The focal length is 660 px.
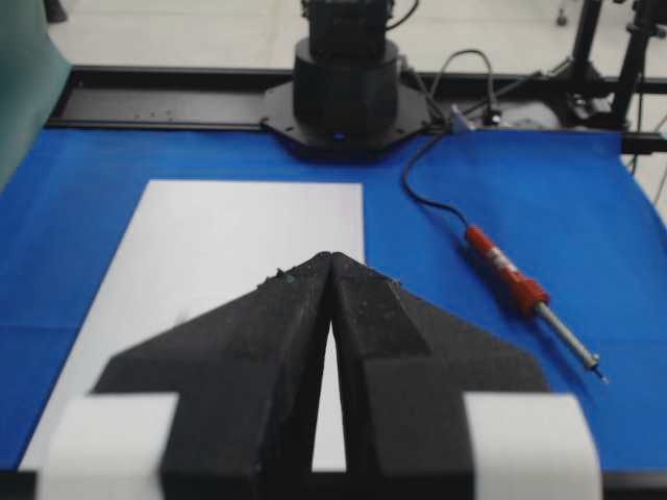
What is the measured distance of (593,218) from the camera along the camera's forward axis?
65.2 centimetres

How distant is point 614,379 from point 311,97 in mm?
419

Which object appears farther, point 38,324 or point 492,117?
point 492,117

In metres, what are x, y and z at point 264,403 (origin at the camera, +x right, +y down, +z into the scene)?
(-0.006, 0.017, 0.071)

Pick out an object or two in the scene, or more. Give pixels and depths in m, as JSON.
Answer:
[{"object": "soldering iron", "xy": [515, 286], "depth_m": 0.532}]

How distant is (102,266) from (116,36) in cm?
173.1

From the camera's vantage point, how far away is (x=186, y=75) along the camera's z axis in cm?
87.3

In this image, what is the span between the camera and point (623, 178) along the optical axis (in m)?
0.714

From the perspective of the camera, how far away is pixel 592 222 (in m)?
0.645

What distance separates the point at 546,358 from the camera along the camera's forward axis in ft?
1.631

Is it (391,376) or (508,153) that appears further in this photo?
(508,153)

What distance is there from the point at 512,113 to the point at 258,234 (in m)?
0.395

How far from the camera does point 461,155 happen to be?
2.455 ft

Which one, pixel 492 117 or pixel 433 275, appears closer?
pixel 433 275

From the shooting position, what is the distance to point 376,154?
0.747m

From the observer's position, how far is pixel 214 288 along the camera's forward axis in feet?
1.817

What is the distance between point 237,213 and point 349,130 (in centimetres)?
16.9

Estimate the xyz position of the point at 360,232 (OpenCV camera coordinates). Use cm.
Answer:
(3.6, -1.2, 62.1)
